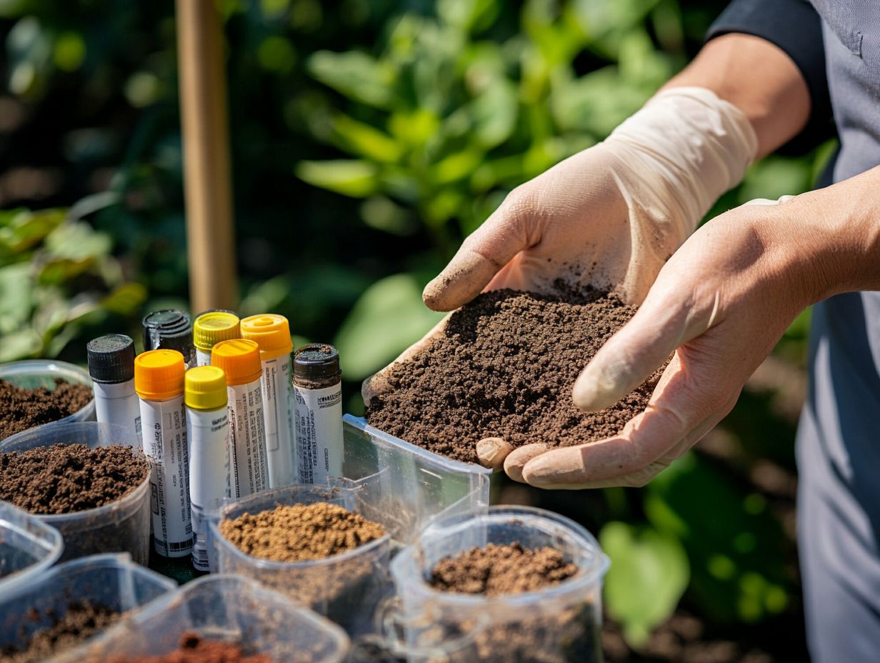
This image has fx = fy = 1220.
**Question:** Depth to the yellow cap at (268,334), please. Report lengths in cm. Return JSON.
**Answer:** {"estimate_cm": 53}

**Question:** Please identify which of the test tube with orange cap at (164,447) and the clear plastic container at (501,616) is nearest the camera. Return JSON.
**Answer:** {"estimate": "clear plastic container"}

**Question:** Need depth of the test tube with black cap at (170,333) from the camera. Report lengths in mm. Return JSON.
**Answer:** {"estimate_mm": 542}

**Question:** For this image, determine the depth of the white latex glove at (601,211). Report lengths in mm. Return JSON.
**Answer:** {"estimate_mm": 618}

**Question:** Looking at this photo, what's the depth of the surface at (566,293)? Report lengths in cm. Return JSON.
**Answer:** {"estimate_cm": 61}

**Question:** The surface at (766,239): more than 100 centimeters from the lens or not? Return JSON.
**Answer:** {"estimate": false}

